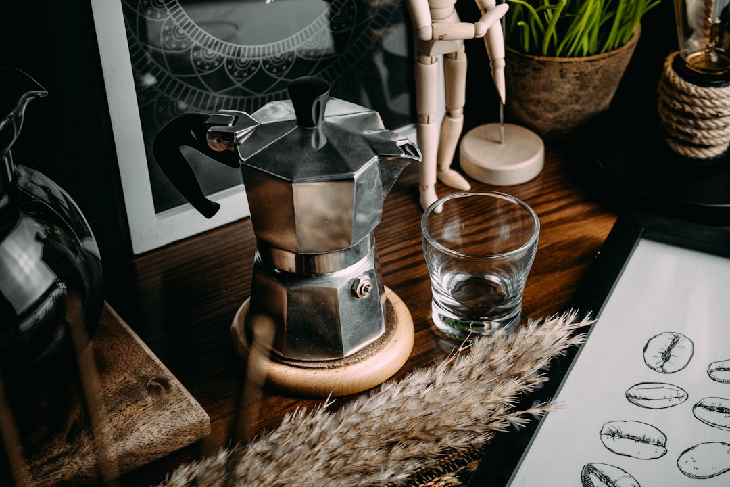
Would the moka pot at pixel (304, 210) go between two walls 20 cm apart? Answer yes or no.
yes

